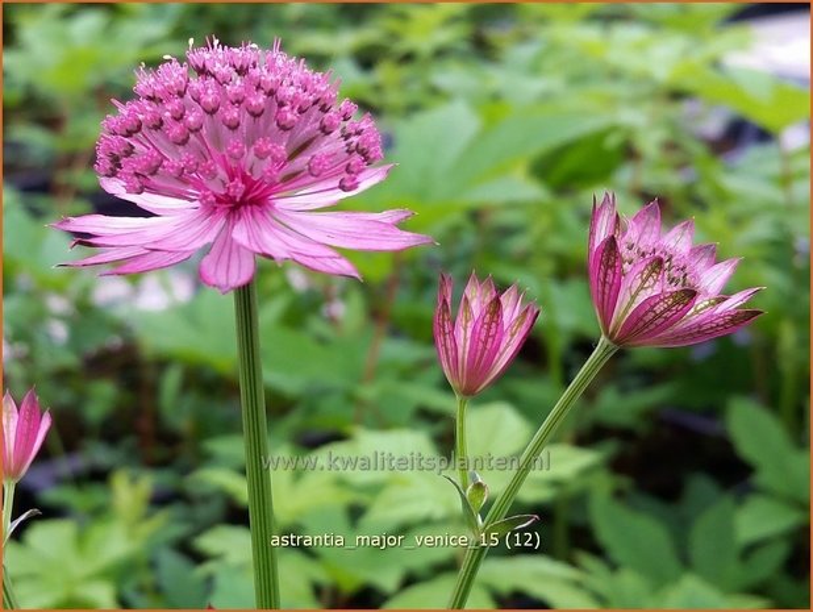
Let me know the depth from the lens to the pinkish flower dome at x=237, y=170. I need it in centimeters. About 12.7 centimeters from the camera.
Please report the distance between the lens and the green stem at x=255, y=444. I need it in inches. Close to 4.6 inches.
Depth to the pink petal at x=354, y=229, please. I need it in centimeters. That's 12.2 centimeters.
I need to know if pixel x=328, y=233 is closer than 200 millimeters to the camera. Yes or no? Yes.
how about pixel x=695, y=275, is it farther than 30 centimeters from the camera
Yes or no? No.
